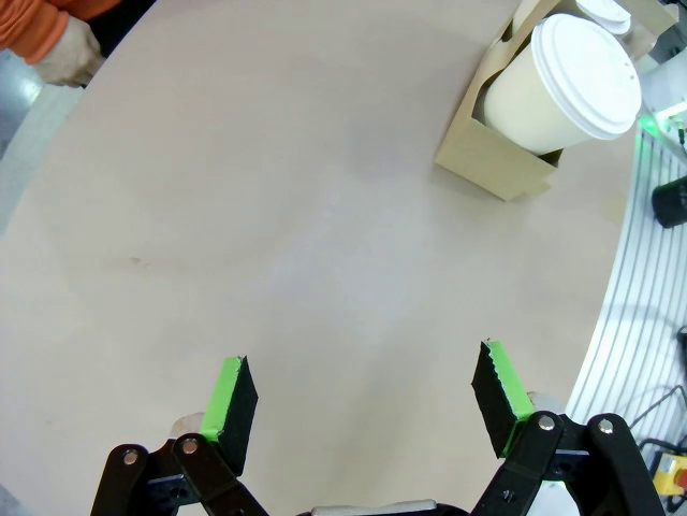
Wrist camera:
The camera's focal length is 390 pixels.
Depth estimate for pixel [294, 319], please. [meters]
Roughly 0.329 meters.
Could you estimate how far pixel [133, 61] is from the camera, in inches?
About 13.9 inches.
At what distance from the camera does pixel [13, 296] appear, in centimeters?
About 30.6 centimeters from the camera.
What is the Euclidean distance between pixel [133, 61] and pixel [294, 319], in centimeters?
Looks like 33.7 centimeters.
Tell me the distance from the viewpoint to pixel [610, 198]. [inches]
That's 14.7 inches.
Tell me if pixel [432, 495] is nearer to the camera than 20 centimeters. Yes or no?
no
